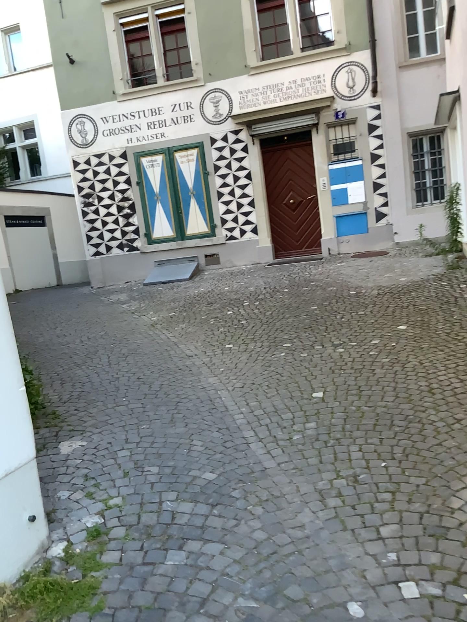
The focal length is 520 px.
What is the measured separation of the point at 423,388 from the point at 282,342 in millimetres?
1684

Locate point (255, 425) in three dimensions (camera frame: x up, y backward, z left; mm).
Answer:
(-758, -3240, -144)

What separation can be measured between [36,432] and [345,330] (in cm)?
279

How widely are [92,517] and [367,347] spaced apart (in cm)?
267

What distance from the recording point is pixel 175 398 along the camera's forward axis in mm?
3824

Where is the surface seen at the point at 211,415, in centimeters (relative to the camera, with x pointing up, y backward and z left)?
(-74, -346, 14)

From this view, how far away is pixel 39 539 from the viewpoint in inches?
80.0

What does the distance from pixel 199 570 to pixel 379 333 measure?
10.0ft

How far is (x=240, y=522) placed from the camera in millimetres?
2240

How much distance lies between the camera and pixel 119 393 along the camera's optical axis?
3990 mm

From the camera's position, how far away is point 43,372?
473 centimetres

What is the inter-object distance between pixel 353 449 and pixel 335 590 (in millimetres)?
1025

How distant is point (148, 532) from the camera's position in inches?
86.3

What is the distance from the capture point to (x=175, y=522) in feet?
7.41

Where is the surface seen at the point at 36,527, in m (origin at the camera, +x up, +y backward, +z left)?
(-0.88, -2.03, 0.77)

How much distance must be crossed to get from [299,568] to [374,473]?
735 millimetres

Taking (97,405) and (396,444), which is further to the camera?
(97,405)

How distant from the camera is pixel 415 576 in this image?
1.82 m

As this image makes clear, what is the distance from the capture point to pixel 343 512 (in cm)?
224
